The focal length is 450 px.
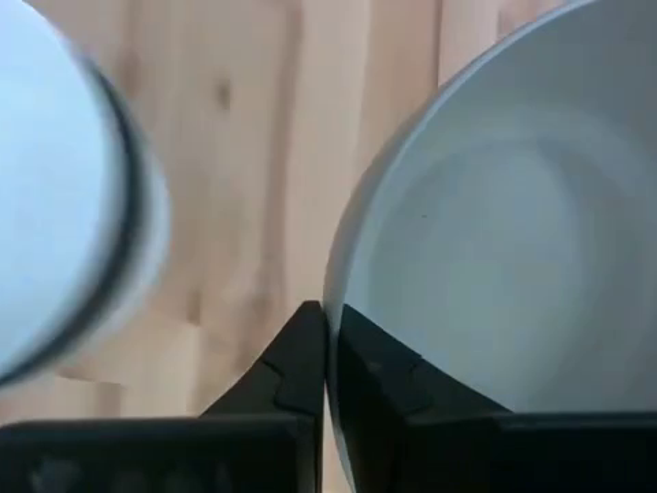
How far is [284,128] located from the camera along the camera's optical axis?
0.971 feet

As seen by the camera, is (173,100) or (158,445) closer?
(158,445)

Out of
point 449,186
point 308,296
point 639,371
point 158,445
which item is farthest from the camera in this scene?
point 308,296

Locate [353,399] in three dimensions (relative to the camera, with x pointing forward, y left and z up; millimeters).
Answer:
(84, -5, -29)

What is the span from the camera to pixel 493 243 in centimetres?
14.8

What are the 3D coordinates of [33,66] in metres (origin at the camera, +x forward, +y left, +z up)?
(0.158, 0.112, 0.068)

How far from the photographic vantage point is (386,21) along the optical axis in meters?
0.307

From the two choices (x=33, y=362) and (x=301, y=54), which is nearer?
(x=33, y=362)

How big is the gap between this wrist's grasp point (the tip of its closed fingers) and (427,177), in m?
0.053

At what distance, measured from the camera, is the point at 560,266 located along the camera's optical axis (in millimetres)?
156

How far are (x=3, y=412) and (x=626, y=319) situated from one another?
0.339 metres

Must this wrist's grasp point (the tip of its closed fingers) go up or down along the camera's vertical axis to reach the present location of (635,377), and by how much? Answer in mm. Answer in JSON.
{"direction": "down", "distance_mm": 27}

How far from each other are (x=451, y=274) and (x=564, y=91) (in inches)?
2.47

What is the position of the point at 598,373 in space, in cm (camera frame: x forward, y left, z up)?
(16.1, -9.3, -4.4)

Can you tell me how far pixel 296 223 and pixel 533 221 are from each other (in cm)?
16.7

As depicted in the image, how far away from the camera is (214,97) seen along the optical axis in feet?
0.962

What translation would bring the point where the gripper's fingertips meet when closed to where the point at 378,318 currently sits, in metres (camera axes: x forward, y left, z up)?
(0.028, -0.013, -0.004)

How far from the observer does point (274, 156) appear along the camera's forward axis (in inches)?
11.58

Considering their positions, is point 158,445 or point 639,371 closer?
point 158,445

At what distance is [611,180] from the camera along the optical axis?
15.2cm

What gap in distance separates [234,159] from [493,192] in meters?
0.191

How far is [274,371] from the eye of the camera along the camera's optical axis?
69 millimetres

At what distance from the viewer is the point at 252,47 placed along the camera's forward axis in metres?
0.298

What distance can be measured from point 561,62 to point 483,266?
6.3cm

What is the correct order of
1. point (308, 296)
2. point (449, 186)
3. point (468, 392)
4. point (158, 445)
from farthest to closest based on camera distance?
point (308, 296) → point (449, 186) → point (468, 392) → point (158, 445)

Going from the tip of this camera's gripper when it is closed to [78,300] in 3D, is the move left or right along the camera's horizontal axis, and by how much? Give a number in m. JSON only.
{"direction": "left", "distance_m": 0.091}

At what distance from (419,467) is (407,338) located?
87mm
